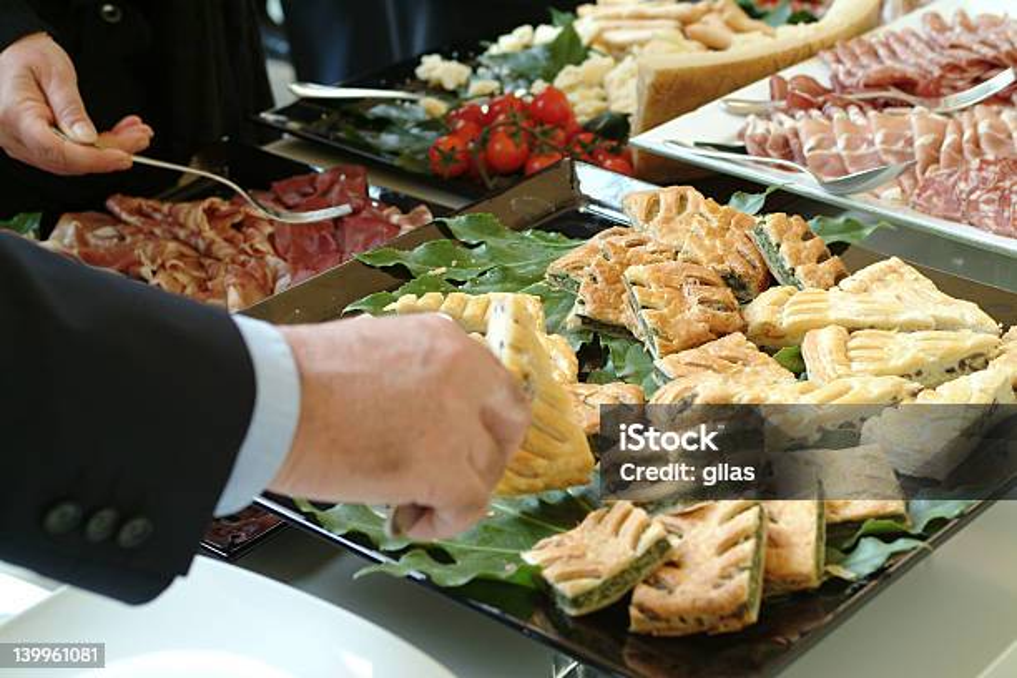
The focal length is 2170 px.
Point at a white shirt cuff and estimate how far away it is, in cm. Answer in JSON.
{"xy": [265, 414], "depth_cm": 86.0}
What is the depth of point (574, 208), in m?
1.331
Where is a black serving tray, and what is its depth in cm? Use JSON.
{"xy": [331, 120], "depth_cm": 158.7}
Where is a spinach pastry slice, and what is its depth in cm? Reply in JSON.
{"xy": [896, 354], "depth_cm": 110.1}
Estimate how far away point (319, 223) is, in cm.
140.3
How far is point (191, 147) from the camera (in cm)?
155.4
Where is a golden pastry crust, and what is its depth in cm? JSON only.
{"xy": [859, 309], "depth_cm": 114.1}
